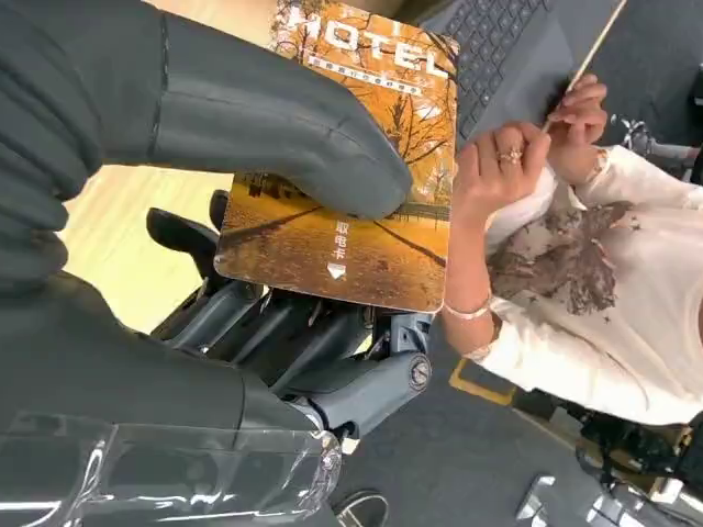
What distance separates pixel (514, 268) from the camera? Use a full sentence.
The estimated depth of pixel (514, 268) from the camera is 84 centimetres.
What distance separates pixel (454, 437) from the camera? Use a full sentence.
The estimated depth of pixel (454, 437) from the camera is 226 centimetres.
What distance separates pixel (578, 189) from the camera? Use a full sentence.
The estimated depth of pixel (578, 189) from the camera is 84 centimetres.
